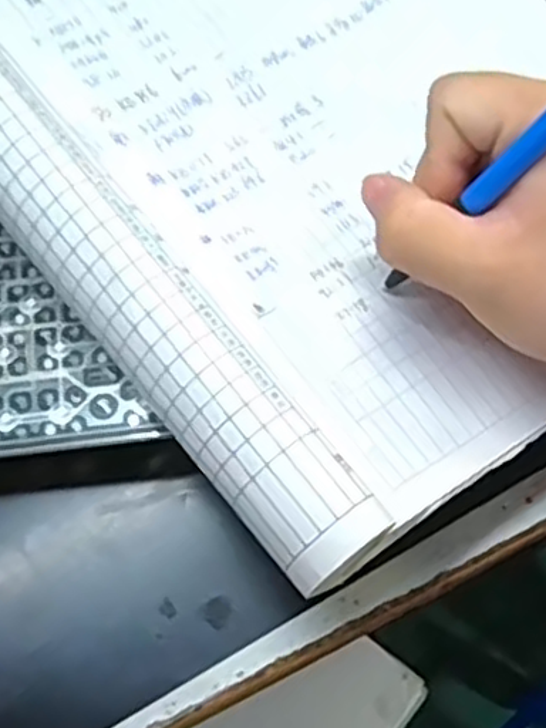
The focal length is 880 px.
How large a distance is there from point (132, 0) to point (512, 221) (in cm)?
20.0

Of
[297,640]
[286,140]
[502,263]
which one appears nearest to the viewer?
[502,263]

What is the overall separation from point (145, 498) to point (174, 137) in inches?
5.40

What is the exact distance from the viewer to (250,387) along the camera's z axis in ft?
0.89

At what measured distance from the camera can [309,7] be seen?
0.37 m

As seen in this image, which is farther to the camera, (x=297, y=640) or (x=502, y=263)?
(x=297, y=640)

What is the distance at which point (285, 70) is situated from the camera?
0.36 m

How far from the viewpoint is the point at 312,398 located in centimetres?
29.4

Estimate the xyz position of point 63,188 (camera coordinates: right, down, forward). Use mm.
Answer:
(-68, -57, 300)

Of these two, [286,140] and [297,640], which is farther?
[286,140]

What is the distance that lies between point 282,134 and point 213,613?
0.18 m

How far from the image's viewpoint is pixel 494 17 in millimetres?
360

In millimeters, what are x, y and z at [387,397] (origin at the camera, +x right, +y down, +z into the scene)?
(40, 12, 296)

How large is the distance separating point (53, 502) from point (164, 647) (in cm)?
6.8

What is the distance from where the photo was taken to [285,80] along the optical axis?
1.169 feet

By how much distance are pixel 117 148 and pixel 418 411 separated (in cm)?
15.0

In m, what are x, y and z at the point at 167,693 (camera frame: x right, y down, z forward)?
(-0.036, 0.114, 0.299)

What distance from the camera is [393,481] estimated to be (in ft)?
0.92

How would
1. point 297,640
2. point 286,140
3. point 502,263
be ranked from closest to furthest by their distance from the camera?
1. point 502,263
2. point 297,640
3. point 286,140

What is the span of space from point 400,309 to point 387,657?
0.24 meters

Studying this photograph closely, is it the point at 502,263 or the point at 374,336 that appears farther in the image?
the point at 374,336

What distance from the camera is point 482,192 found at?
269mm

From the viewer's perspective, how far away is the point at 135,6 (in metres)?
0.37
